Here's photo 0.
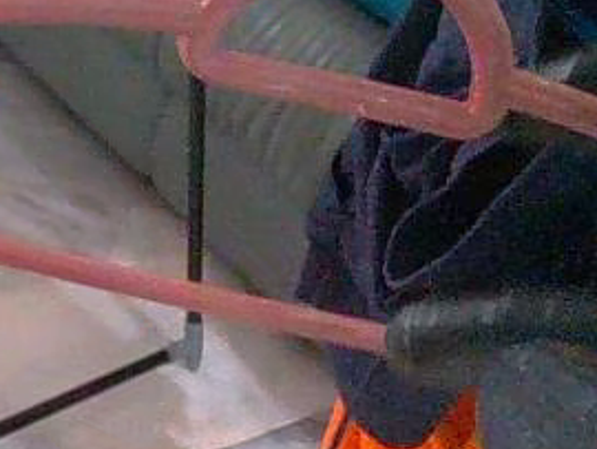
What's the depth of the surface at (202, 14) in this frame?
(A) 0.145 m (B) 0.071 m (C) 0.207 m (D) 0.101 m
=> (C)
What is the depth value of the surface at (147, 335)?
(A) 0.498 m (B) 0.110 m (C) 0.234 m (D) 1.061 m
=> (D)
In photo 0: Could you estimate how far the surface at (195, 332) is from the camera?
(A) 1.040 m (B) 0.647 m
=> (A)
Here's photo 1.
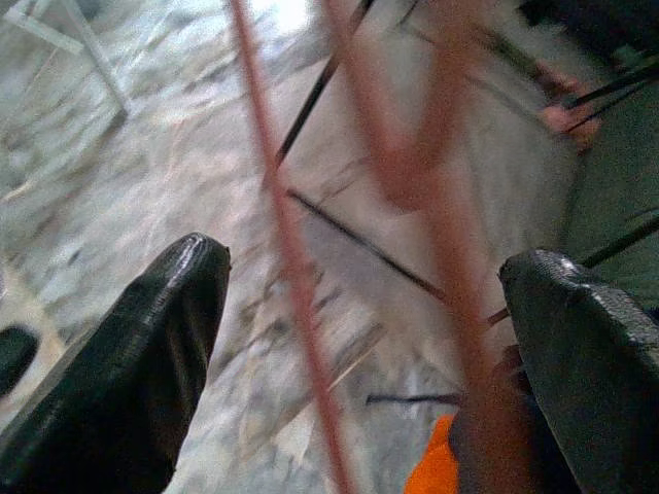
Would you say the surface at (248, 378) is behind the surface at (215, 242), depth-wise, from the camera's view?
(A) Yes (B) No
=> (A)
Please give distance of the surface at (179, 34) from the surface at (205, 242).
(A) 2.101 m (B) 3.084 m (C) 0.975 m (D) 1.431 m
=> (C)
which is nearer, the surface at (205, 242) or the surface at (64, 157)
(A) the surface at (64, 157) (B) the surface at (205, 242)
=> (B)
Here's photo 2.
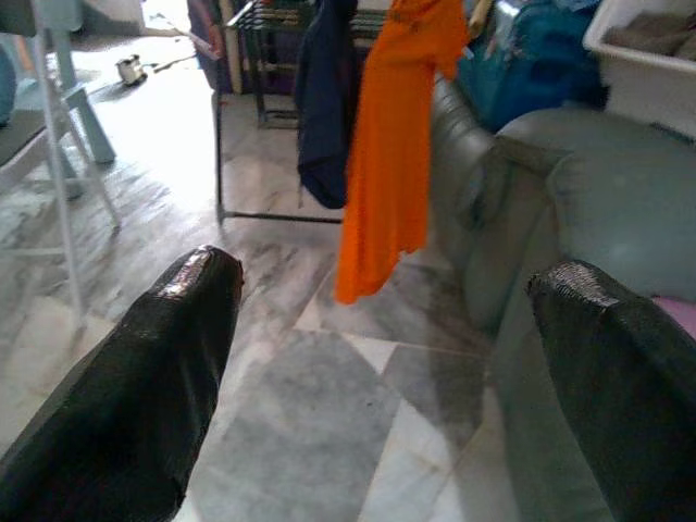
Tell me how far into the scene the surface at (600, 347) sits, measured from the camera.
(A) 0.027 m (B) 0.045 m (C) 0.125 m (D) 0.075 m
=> (D)
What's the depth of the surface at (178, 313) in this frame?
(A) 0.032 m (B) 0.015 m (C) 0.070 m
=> (C)
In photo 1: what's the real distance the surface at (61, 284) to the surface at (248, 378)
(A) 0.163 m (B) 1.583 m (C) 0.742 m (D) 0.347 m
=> (D)
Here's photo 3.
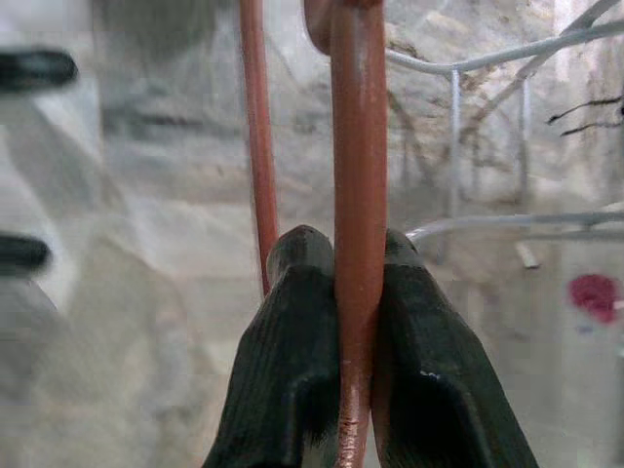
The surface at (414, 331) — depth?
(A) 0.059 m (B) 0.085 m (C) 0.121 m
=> (A)
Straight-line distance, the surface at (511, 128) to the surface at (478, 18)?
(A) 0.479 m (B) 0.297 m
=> (B)
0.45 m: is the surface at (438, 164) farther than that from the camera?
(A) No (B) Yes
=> (B)
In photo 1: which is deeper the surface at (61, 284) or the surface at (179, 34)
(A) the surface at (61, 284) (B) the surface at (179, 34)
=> (B)
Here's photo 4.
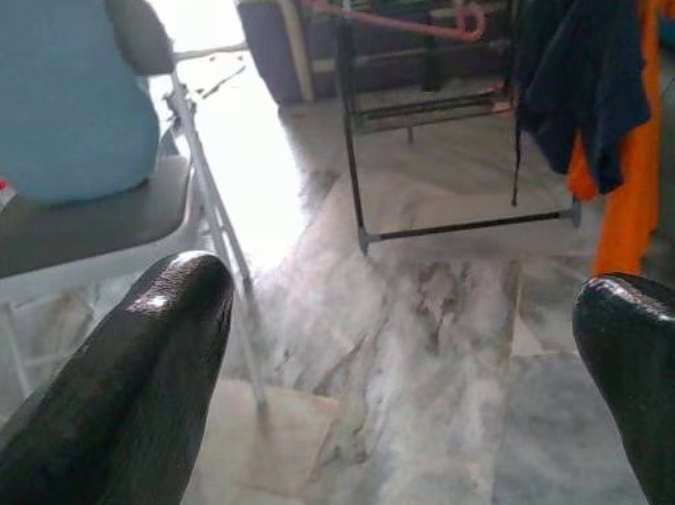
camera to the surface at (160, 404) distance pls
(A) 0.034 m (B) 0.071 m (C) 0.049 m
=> (B)
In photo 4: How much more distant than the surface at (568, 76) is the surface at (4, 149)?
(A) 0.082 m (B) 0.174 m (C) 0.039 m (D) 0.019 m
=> (B)
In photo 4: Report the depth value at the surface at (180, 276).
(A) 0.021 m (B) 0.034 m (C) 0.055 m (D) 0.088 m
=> (D)
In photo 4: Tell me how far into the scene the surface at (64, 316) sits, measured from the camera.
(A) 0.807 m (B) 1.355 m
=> (B)
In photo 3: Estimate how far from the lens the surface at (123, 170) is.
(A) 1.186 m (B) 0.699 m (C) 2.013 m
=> (B)
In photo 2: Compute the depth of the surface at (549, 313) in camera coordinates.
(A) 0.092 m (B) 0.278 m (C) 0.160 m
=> (A)
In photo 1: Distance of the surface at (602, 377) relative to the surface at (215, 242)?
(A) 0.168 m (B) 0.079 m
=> (B)
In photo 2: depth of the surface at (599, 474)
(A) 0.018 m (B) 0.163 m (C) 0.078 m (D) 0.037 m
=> (C)
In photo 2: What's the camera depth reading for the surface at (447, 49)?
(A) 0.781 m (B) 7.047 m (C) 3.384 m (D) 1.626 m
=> (A)
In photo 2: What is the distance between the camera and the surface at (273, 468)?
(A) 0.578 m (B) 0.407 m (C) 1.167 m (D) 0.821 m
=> (D)
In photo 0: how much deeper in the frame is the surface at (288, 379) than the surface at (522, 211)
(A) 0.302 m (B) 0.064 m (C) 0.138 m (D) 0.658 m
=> (D)
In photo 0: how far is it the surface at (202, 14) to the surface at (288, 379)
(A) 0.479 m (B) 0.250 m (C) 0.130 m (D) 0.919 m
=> (D)
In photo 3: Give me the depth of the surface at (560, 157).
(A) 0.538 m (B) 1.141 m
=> (B)
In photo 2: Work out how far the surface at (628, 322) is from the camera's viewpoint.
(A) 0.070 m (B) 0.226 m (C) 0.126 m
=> (A)
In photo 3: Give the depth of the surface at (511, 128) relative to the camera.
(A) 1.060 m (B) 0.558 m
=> (A)
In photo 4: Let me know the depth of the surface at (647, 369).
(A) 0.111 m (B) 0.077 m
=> (B)
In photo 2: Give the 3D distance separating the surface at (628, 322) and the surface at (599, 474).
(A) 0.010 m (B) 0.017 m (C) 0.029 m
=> (C)
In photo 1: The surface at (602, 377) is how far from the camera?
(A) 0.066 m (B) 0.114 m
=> (A)
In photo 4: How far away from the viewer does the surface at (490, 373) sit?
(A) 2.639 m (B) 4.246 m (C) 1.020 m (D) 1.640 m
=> (C)
